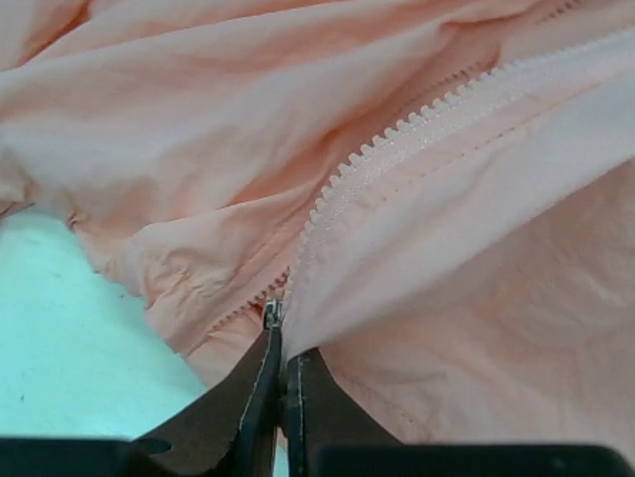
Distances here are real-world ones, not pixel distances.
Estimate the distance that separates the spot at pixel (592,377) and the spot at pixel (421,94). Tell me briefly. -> Straight line: 0.117m.
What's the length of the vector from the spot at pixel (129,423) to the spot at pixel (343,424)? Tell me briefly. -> It's about 0.199m.
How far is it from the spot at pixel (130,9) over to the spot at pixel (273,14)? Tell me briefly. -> They're about 0.066m apart.
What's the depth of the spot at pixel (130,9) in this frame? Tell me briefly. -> Depth: 0.240m.
